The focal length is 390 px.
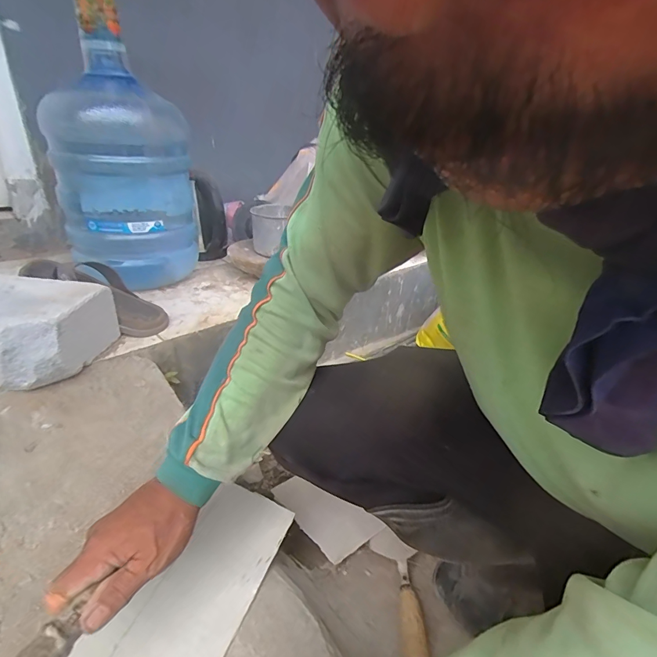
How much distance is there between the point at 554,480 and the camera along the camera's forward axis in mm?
237

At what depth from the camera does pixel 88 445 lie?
516 millimetres

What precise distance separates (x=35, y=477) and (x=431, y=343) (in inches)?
35.70

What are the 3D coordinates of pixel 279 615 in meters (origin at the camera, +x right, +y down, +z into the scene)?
(-0.055, 0.320, 0.435)

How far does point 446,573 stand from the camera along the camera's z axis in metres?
0.533

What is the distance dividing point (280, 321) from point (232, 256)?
55.8cm

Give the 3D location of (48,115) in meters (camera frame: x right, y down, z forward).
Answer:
(-0.502, -0.382, 0.701)

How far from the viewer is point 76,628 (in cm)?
30.3

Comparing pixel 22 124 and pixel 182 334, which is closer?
pixel 182 334

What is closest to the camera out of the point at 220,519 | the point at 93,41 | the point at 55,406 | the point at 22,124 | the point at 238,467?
the point at 238,467

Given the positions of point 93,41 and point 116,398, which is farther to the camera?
point 93,41

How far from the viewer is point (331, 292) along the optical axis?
0.402m

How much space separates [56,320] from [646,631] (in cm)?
62.7

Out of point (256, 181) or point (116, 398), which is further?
point (256, 181)

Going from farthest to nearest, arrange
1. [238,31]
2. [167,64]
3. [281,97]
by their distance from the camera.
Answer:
[281,97] → [238,31] → [167,64]

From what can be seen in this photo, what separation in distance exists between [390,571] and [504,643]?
0.442 metres

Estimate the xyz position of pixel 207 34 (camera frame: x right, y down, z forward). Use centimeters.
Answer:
(-34.6, -84.1, 111.8)

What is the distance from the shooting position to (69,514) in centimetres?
45.4

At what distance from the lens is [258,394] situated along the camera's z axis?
1.309 ft

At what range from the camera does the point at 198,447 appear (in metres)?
0.377

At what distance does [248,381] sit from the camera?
40.0 centimetres

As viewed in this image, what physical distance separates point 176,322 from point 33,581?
1.426ft

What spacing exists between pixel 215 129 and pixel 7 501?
3.600 ft
